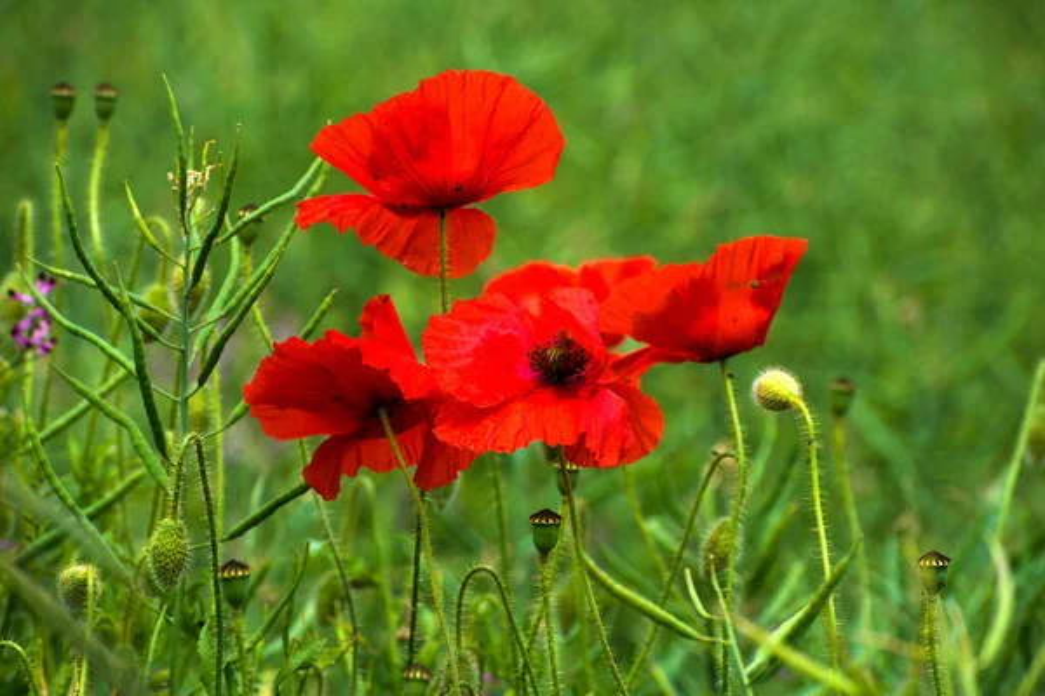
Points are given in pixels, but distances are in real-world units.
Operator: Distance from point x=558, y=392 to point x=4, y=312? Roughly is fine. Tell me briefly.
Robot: The distance is about 0.21 m.
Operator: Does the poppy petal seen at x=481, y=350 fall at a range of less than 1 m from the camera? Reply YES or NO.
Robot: YES
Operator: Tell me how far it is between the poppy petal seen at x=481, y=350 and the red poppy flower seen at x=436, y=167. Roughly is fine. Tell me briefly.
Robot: 0.05 m
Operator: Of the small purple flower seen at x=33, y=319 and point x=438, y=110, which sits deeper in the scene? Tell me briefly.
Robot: That's the small purple flower seen at x=33, y=319.
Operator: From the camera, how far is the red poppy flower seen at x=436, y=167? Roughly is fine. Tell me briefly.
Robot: Roughly 0.59 m.
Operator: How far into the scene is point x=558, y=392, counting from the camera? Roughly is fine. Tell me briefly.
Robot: Approximately 0.58 m.
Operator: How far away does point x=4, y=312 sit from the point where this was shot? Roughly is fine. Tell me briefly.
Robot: It's about 0.70 m away.
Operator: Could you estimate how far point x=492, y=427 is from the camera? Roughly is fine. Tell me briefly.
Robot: Roughly 0.56 m from the viewpoint.
